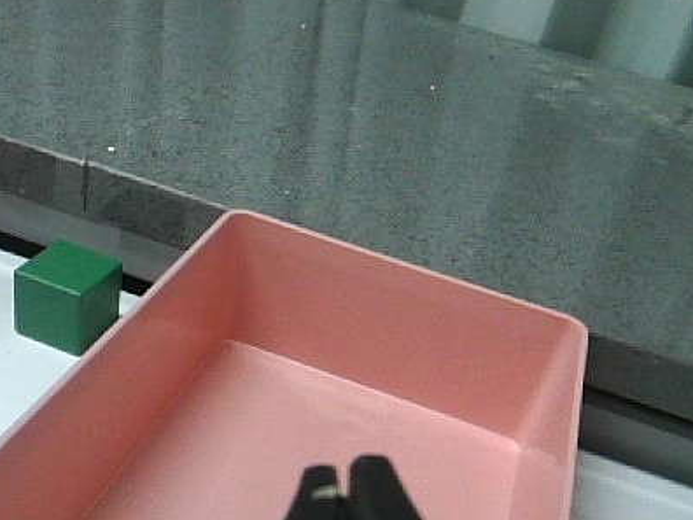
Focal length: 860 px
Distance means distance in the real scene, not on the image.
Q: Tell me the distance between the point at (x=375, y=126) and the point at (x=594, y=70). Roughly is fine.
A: Around 17 in.
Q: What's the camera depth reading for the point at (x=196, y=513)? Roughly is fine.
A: Around 18 in.
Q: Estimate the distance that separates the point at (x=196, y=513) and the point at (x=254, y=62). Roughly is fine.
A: Around 19 in.
